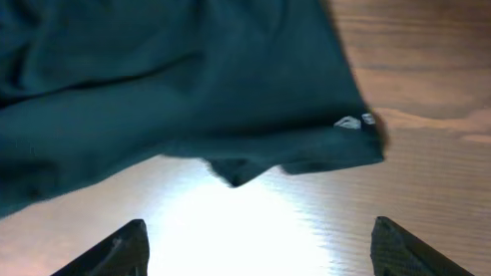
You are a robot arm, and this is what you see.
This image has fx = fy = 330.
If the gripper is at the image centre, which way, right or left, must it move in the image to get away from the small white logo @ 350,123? Left.
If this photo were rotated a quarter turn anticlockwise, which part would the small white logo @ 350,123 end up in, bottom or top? Top.
